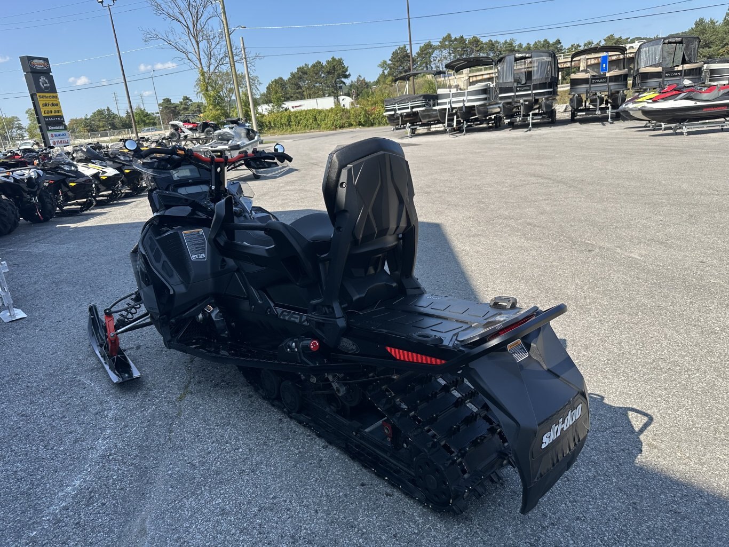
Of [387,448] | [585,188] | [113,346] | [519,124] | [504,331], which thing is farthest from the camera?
[519,124]

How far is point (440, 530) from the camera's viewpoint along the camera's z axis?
7.11ft

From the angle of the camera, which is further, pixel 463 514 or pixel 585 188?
pixel 585 188

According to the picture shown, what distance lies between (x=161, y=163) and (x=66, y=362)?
5.71ft

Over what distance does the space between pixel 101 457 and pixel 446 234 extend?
485cm

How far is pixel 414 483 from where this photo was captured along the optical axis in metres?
2.33

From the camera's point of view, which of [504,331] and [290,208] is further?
[290,208]

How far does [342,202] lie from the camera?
7.72 ft

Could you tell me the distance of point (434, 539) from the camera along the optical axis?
83.5 inches

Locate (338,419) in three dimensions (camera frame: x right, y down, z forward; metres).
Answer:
(-0.14, 0.77, 2.71)

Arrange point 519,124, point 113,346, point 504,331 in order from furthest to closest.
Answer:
1. point 519,124
2. point 113,346
3. point 504,331

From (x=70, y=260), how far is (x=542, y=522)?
22.8 feet

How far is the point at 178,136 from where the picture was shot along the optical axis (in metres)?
17.3

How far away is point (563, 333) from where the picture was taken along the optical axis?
12.4ft

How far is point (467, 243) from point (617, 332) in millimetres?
2640

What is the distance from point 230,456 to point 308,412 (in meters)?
0.48

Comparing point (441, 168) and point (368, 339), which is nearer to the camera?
point (368, 339)

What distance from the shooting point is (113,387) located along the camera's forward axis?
11.8 feet

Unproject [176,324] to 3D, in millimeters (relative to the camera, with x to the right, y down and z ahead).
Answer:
(-1256, 338, 3406)

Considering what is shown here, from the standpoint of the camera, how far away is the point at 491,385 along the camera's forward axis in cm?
194

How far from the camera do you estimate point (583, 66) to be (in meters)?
22.2

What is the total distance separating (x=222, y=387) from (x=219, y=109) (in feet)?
94.2

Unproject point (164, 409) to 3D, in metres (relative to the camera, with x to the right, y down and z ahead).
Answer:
(-1.28, 0.87, 3.27)
